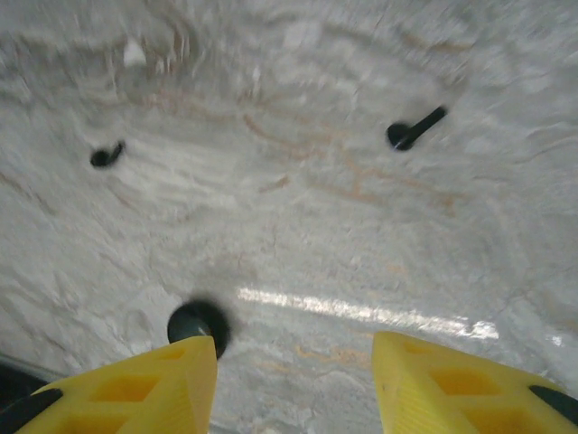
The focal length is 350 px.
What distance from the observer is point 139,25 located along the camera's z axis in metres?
0.25

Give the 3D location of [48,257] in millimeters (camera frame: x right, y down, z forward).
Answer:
(-233, 38, 336)

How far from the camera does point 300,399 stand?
25.0 cm

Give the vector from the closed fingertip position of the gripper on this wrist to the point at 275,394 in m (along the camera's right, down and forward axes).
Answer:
(-0.012, 0.095, 0.164)

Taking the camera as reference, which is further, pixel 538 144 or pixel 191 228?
pixel 191 228

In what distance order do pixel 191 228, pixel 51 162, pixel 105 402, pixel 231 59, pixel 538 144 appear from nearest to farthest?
pixel 105 402
pixel 538 144
pixel 231 59
pixel 191 228
pixel 51 162

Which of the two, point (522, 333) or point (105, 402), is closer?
point (105, 402)

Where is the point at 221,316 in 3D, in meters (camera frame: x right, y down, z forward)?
(-0.052, 0.074, 0.265)

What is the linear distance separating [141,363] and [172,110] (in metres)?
0.22

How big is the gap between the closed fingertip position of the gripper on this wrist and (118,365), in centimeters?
4.2

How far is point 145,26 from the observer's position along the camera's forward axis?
251 mm

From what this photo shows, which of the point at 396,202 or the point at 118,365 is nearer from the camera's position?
the point at 118,365

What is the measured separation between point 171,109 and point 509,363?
10.55 inches

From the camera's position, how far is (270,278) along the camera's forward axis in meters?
0.24

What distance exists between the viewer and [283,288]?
24.1 centimetres

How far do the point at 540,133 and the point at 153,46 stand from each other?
249 mm

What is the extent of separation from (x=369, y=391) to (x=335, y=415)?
0.109 ft

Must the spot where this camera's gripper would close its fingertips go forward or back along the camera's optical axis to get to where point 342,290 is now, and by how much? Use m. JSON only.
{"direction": "forward", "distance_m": 0.131}

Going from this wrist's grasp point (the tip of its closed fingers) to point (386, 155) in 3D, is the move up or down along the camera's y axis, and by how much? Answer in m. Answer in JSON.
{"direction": "up", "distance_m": 0.071}

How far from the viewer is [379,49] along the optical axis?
0.635ft

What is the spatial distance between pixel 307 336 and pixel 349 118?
0.14 metres

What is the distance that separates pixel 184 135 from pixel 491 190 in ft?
0.65

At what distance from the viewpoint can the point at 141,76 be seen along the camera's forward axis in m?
0.26

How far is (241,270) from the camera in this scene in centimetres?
25.2

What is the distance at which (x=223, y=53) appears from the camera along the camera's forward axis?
0.23 metres

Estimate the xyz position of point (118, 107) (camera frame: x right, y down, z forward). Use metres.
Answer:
(-0.133, -0.086, 0.273)

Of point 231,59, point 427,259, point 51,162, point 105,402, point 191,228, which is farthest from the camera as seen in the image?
point 51,162
